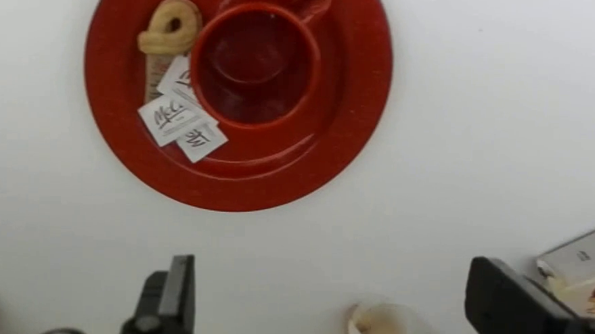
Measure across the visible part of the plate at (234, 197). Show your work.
Physical span ≈ 26.4 cm
Opposite edges: (86, 94), (388, 94)
Span in the image = 388 − 86 = 302 px
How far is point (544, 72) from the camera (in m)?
0.431
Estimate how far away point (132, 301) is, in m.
0.618
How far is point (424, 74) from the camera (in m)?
0.434
